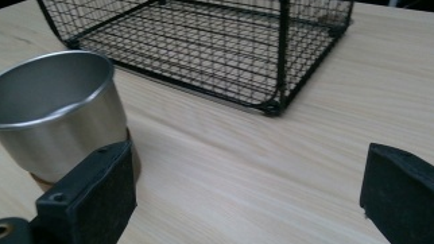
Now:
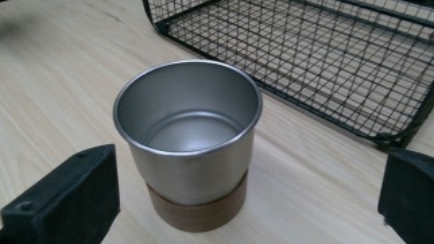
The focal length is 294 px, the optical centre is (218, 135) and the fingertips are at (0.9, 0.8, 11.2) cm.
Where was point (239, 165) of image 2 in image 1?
[105, 124]
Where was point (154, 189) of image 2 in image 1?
[38, 176]
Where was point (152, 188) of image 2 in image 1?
[37, 175]
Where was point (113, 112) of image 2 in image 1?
out of view
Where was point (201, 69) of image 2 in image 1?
[69, 60]
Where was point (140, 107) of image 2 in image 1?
[15, 104]
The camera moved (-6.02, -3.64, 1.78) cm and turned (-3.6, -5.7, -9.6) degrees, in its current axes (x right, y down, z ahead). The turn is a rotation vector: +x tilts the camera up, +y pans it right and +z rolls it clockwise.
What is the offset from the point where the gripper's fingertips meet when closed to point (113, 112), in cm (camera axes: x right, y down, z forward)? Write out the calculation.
Same point in image 1: out of view, so can't triangulate
Estimated depth: about 15.2 cm
Right of the camera = (x - centre x) * depth / focal length = (113 - 218) * 15.2 / 294 = -5.4 cm
Down from the camera = (y - centre y) * depth / focal length = (112 - 135) * 15.2 / 294 = -1.2 cm
From the fingertips = (right, down, depth) - fingertips = (-5.4, -1.2, 15.2) - (0.9, 0.8, 11.2) = (-6.3, -2.0, 4.0) cm
Between the fingers? no
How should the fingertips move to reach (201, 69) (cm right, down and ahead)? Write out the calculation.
Same point in image 1: (69, 60)
Lens distortion: small
Corrected for the turn = (69, 60) rotated by (3.6, 5.7, 9.6) degrees = (117, 23)
Shift in x = 117 - 201 = -84 px
Pixels from centre = 117 - 218 = -101 px
Depth = (focal length * move right - pixels from centre * move ahead) / shift = (294 * (-6.02) - (-101) * 1.78) / (-84) = (-1769.88 - (-179.78)) / (-84) = -1590.1 / (-84) = 18.9 cm
Right of the camera = (x - centre x) * depth / focal length = (201 - 218) * 18.9 / 294 = -1.1 cm
Down from the camera = (y - centre y) * depth / focal length = (69 - 135) * 18.9 / 294 = -4.2 cm
From the fingertips = (right, down, depth) - fingertips = (-1.1, -4.2, 18.9) - (0.9, 0.8, 11.2) = (-2.0, -5.0, 7.7) cm
Between the fingers? no
